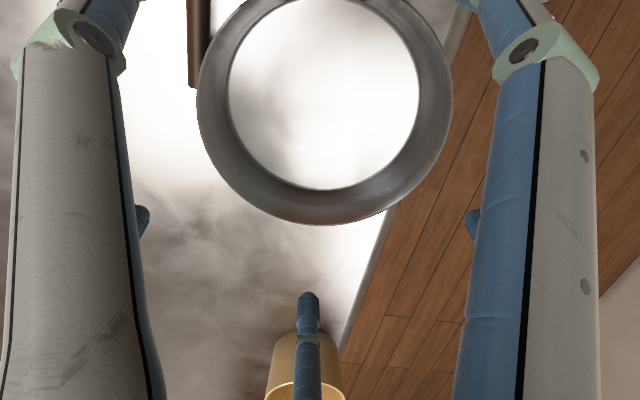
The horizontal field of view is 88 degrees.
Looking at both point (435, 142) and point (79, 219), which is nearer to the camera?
point (79, 219)

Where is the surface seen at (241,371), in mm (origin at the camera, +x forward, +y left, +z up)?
(484, 114, -249)

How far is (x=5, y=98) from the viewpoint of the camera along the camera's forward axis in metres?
0.268

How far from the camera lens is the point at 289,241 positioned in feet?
1.162

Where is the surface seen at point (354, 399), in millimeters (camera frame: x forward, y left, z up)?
(2160, -223, -1291)

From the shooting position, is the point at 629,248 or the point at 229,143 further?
the point at 629,248

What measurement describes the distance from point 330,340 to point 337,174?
24.0 centimetres

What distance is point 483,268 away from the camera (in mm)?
47

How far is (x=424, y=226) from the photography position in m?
1.407

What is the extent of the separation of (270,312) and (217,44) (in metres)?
0.314

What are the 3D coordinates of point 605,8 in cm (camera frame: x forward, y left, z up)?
(98.2, -84.0, 56.4)

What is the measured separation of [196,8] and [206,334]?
0.377 meters

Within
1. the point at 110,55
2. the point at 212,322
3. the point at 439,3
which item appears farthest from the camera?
the point at 212,322

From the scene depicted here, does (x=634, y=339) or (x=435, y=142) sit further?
(x=634, y=339)

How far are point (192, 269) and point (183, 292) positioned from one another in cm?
4.1

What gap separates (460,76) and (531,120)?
1.172 m

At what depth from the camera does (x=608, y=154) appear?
1241mm

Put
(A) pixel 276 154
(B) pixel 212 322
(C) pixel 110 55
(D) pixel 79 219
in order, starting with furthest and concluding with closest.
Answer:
1. (B) pixel 212 322
2. (A) pixel 276 154
3. (C) pixel 110 55
4. (D) pixel 79 219

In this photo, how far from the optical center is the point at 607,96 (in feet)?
3.685

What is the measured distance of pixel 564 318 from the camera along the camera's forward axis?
0.039 metres

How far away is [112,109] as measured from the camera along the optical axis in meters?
0.058

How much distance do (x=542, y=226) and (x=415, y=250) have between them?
150.3cm

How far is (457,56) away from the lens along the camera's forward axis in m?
1.046
